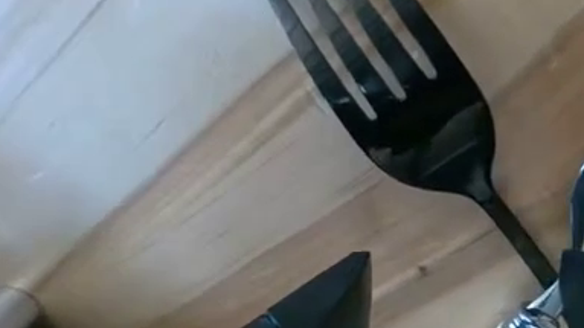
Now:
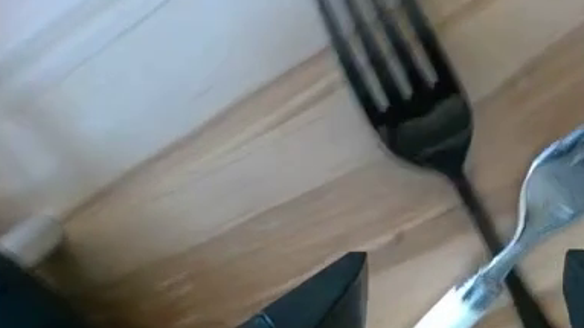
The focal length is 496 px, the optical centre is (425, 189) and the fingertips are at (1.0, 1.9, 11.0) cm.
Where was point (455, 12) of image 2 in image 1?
out of view
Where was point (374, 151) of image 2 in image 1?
[373, 172]
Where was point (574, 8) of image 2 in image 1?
out of view
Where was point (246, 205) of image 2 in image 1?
[237, 250]
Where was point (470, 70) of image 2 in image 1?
[478, 55]
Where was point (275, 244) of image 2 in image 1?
[278, 291]
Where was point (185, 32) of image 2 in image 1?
[118, 55]
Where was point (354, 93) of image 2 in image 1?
[329, 105]
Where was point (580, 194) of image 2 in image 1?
out of view
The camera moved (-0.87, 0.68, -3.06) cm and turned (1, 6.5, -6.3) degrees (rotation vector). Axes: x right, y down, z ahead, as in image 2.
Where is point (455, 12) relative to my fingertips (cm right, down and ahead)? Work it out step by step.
Same point in image 1: out of view, so can't triangulate
Depth ≈ 12.0 cm
Right of the camera = (x - centre x) · depth / focal length = (455 - 425) · 12.0 / 496 = 0.7 cm
Down from the camera = (y - centre y) · depth / focal length = (12 - 189) · 12.0 / 496 = -4.3 cm
From the fingertips = (right, down, depth) - fingertips = (0.7, -4.3, 12.0) - (1.0, 1.9, 11.0) = (-0.3, -6.2, 1.0) cm
If I closed now, would that point be between the fingertips? no
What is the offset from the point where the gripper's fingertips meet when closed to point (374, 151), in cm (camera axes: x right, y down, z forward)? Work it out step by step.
Same point in image 1: (373, 172)
Lens distortion: small
Corrected for the turn = (373, 172) rotated by (-1, -6.5, 6.3) degrees = (317, 172)
Disparity in x = 317 - 374 = -57 px
Pixels from centre = 317 - 425 = -108 px
Depth = (focal length · move right - pixels from centre · move ahead) / disparity = (496 · (-0.87) - (-108) · (-3.06)) / (-57) = (-431.52 - 330.48) / (-57) = -762 / (-57) = 13.4 cm
Right of the camera = (x - centre x) · depth / focal length = (374 - 425) · 13.4 / 496 = -1.4 cm
Down from the camera = (y - centre y) · depth / focal length = (151 - 189) · 13.4 / 496 = -1.0 cm
From the fingertips = (right, down, depth) - fingertips = (-1.4, -1.0, 13.4) - (1.0, 1.9, 11.0) = (-2.4, -2.9, 2.4) cm
If I closed now, would that point be between the fingertips? no
